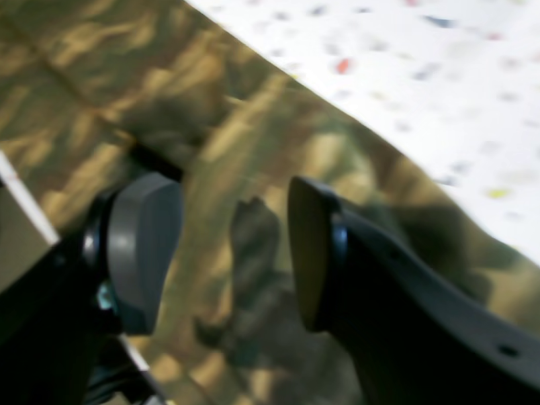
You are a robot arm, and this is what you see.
The scene depth at point x=254, y=364 is 212 millimetres.
Relative to the camera, point x=280, y=38 sits at a depth of 264 millimetres.
Of point x=474, y=5 and point x=140, y=206, the more remote from the camera is point x=474, y=5.
Measured from the camera, point x=198, y=168 is 237 millimetres away.
Point x=539, y=30 sits 248 millimetres from the camera.
The distance from the camera to point x=166, y=94 comes out to 262 millimetres.
The distance from point x=166, y=94 to point x=474, y=5 is 213 millimetres.
